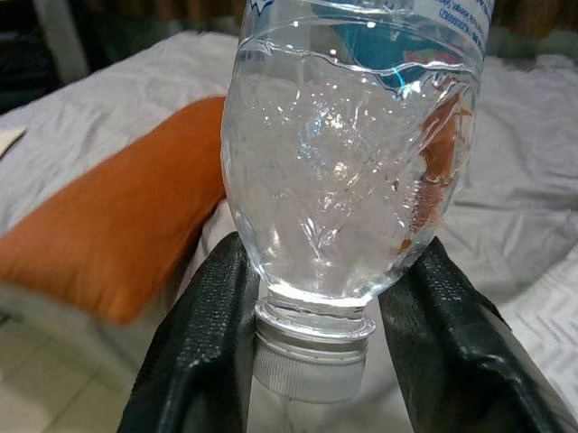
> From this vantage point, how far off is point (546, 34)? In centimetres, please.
85.6
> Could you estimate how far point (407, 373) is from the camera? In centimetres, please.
7.4
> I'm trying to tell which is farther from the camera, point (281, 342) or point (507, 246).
point (507, 246)
